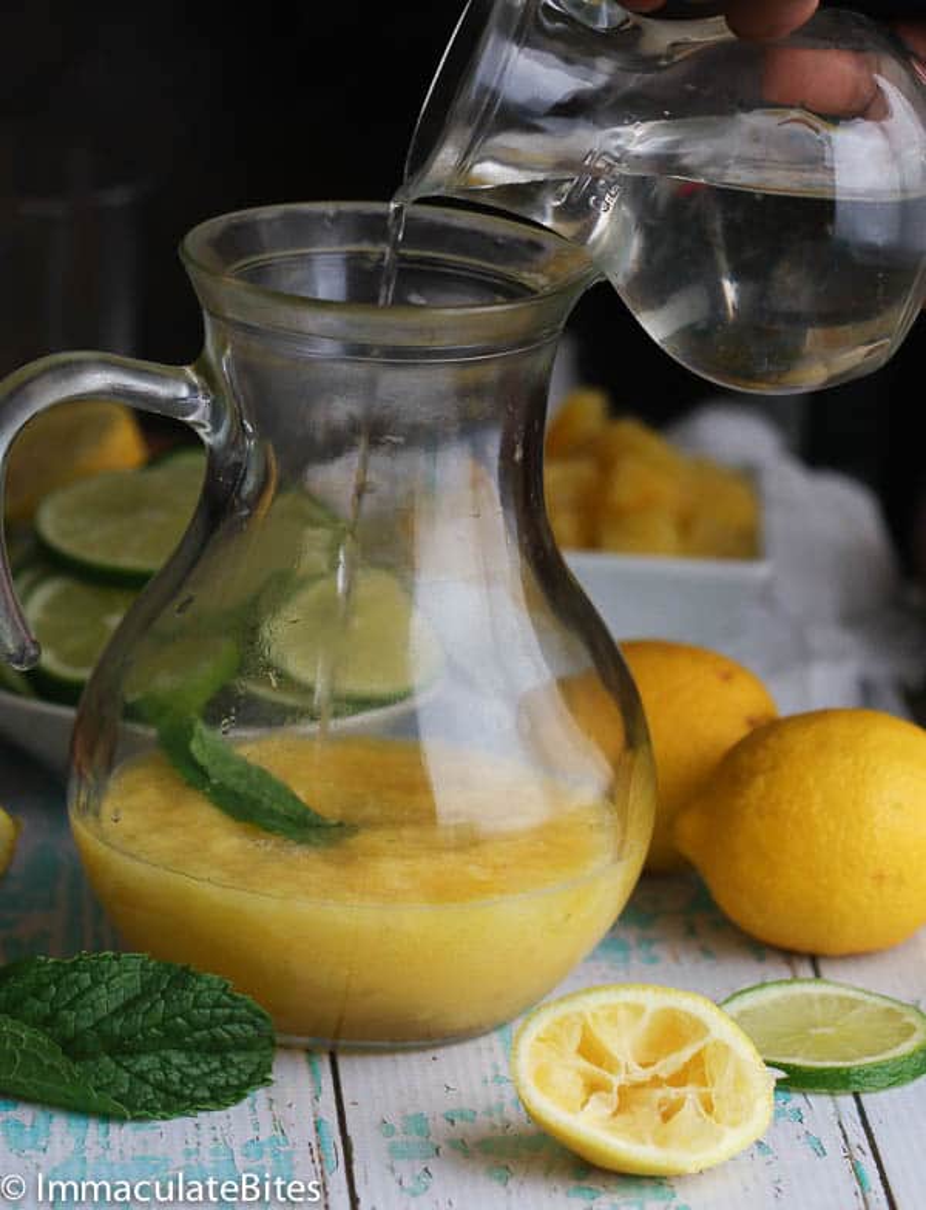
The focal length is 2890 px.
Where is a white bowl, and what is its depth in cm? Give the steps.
Pixel: (675, 596)
Edge pixels: (579, 582), (763, 607)
Apparent size = √((763 - 579)² + (607 - 582)²) = 186 px
Real size ≈ 6.3 cm
Distance = focal length · real size / apparent size = 2890 · 6.3 / 186 = 97.9 cm
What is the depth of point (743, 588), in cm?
97.9
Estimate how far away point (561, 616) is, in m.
0.70
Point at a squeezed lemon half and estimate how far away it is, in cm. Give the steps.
Pixel: (641, 1079)
Edge pixels: (514, 1051), (770, 1107)
Apparent size = √((770 - 514)² + (1107 - 1051)²) = 262 px
Real size ≈ 6.0 cm
Distance = focal length · real size / apparent size = 2890 · 6.0 / 262 = 66.2 cm
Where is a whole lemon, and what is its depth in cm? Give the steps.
Pixel: (689, 723)
Edge pixels: (670, 868), (701, 648)
Apparent size = √((701 - 670)² + (868 - 648)²) = 222 px
Real size ≈ 6.1 cm
Distance = focal length · real size / apparent size = 2890 · 6.1 / 222 = 79.4 cm
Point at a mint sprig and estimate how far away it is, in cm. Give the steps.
Pixel: (243, 784)
Edge pixels: (158, 727), (331, 843)
Apparent size = √((331 - 158)² + (843 - 727)²) = 208 px
Real size ≈ 4.9 cm
Distance = focal length · real size / apparent size = 2890 · 4.9 / 208 = 68.1 cm
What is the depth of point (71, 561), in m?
0.85
